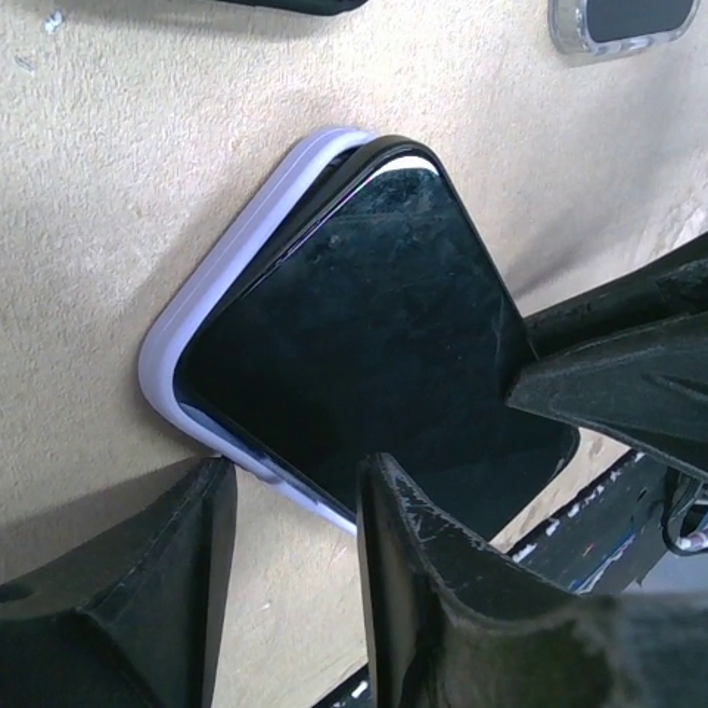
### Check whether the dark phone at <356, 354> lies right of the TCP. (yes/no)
yes

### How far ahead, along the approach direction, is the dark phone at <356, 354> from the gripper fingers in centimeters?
1.3 centimeters or so.

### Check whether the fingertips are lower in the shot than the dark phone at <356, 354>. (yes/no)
Yes.

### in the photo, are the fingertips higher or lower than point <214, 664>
The fingertips are higher in the photo.

